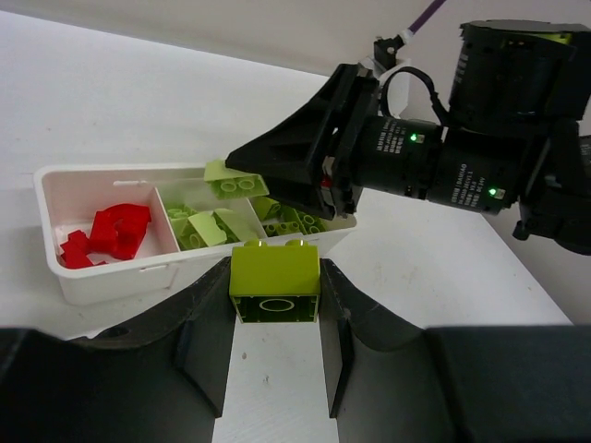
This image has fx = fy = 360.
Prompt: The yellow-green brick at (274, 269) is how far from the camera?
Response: 12.9 centimeters

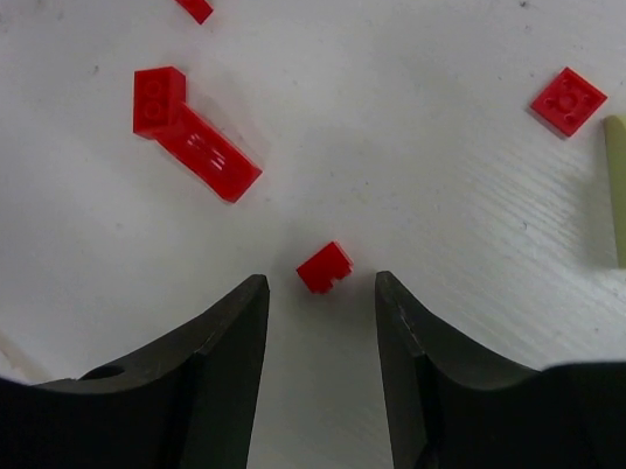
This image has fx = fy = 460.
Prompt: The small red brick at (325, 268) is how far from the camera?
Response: 15.3 centimeters

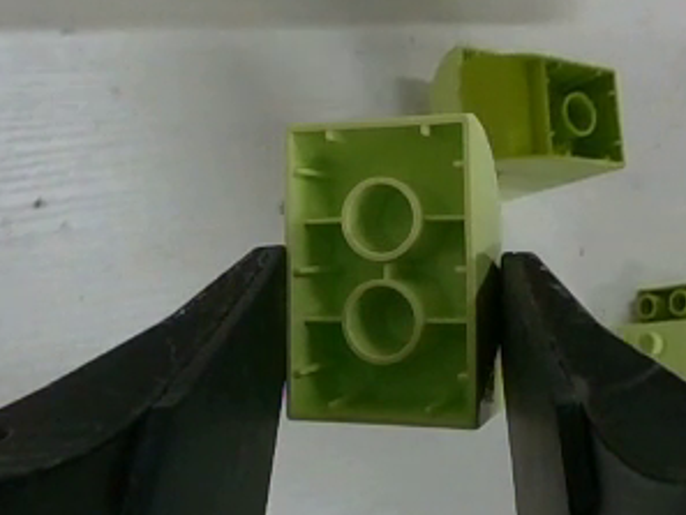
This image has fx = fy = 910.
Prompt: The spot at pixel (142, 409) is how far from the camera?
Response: 8.5 centimeters

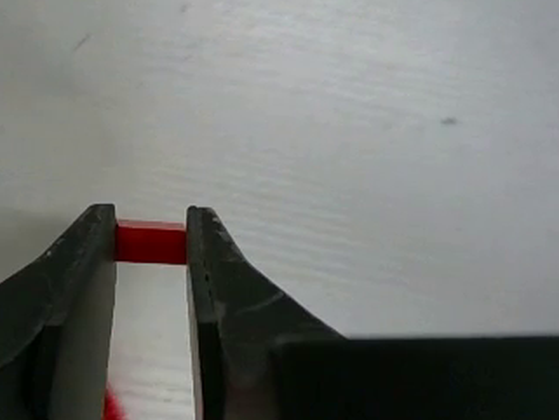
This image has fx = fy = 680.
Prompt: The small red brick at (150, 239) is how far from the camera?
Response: 14.2 centimeters

